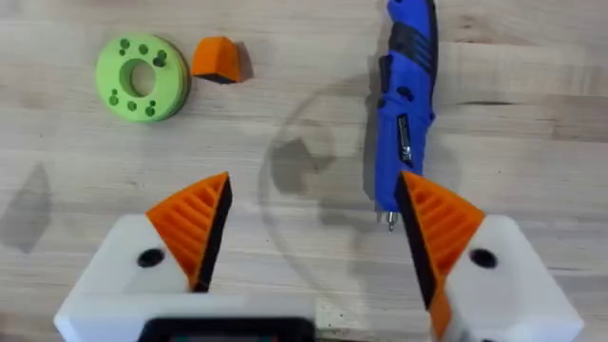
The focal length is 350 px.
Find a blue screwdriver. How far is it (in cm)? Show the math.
Location: (408, 66)
Edge pixels: (377, 114), (434, 116)
Apparent size = √((434 − 377)² + (116 − 114)²) = 57 px
Real size ≈ 5.4 cm
Distance = focal length × real size / apparent size = 350 × 5.4 / 57 = 33.2 cm
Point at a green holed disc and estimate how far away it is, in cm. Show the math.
Location: (134, 48)
Edge pixels: (96, 77), (189, 77)
Apparent size = 189 − 96 = 93 px
Real size ≈ 9.2 cm
Distance = focal length × real size / apparent size = 350 × 9.2 / 93 = 34.6 cm
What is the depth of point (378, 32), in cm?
35.0
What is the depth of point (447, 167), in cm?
36.7
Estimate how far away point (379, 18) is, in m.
0.35
